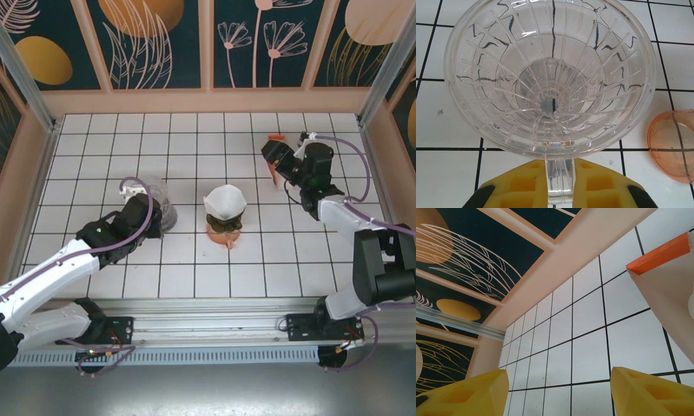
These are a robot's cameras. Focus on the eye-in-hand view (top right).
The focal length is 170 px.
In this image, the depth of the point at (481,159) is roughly 23 cm.
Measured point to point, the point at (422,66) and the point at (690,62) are 46 cm apart.
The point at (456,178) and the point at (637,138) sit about 26 cm from each other.
